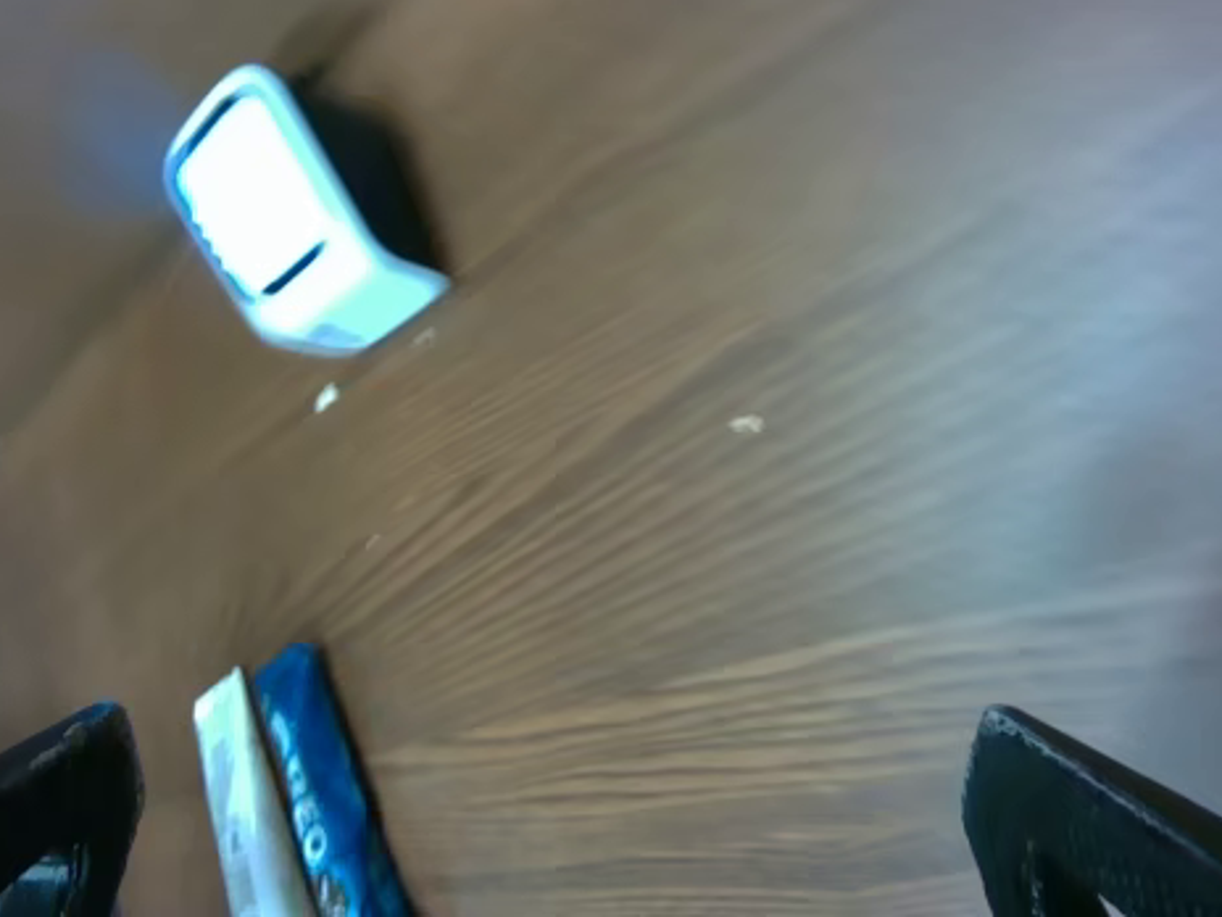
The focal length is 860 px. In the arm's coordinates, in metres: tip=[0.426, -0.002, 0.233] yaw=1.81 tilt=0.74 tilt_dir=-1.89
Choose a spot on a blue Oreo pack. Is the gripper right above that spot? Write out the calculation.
Blue Oreo pack: at (330, 852)
Spot straight below the gripper: (990, 508)
Offset right in the picture ~ -0.317 m
Offset up in the picture ~ -0.220 m
Picture right, in the arm's axes = (cos(yaw), sin(yaw)) = (cos(1.81), sin(1.81)) = (-0.237, 0.972)
Picture up, in the arm's axes = (-sin(yaw), cos(yaw)) = (-0.972, -0.237)
Move = offset right * picture right + offset up * picture up = -0.317 * (-0.237, 0.972) + (-0.220) * (-0.972, -0.237) = (0.289, -0.256) m
New position = tip + move = (0.426, -0.002) + (0.289, -0.256) = (0.715, -0.258) m
Length of the move = sqrt(0.289**2 + (-0.256)**2) = 0.386 m
Lined up (within 0.02 m)? 0.386 >= 0.02, so no
